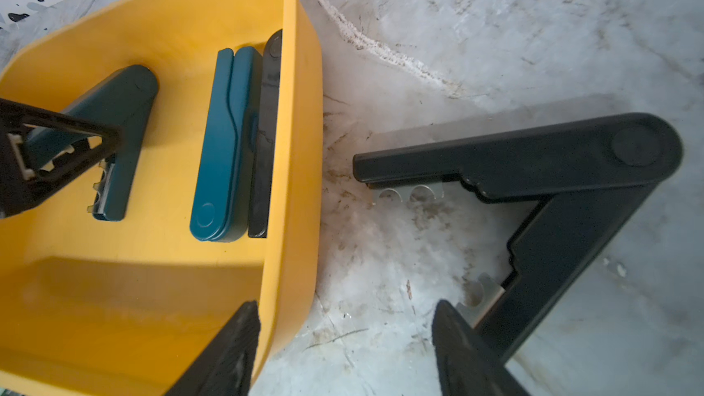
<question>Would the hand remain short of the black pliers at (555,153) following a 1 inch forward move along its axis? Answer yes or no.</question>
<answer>yes</answer>
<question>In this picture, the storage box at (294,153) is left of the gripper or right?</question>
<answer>Relative to the gripper, the storage box at (294,153) is on the left.</answer>
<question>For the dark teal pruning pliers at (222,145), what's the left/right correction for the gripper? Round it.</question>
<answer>The lateral shift required before the jaws line up with the dark teal pruning pliers at (222,145) is 4 inches to the left.</answer>
